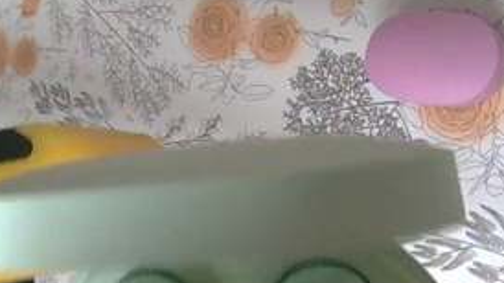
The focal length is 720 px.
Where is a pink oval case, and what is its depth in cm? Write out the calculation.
Position in the image: (427, 57)
Endpoints: (437, 11), (437, 105)
Size in pixels = 105 - 11 = 94 px
Actual size ≈ 4.1 cm
Distance from the camera = focal length · actual size / size in pixels = 720 · 4.1 / 94 = 31.4 cm
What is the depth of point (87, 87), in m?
0.487
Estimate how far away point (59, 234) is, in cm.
7.2
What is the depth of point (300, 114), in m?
0.379
